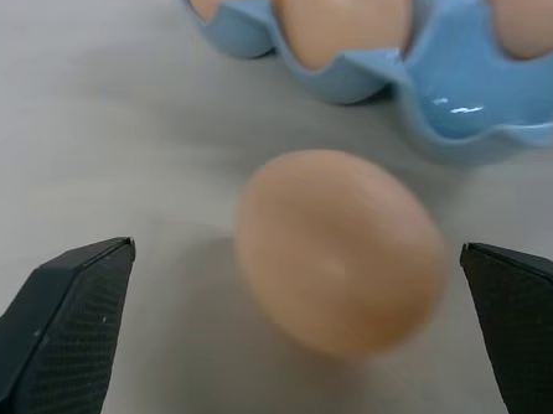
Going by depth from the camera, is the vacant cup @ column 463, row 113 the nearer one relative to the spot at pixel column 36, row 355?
nope
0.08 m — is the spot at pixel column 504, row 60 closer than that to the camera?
nope
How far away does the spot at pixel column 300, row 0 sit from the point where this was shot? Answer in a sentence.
The camera is 0.150 m from the spot at pixel column 300, row 0.
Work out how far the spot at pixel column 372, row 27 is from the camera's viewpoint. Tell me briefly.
Close to 0.145 m.
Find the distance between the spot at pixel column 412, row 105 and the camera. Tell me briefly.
0.141 m or so.
